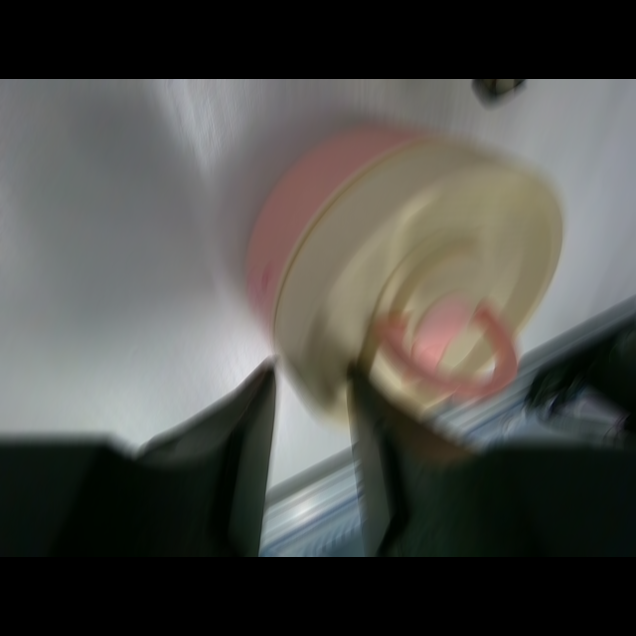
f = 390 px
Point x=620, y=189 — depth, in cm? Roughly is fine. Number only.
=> 28
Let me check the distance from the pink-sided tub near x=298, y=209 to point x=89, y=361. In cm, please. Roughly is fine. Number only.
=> 11
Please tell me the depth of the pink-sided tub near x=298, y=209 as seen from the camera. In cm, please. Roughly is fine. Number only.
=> 13
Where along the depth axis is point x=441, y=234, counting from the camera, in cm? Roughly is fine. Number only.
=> 12
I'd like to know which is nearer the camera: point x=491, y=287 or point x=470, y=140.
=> point x=491, y=287
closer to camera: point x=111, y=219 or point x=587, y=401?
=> point x=111, y=219
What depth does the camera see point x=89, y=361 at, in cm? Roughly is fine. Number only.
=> 16
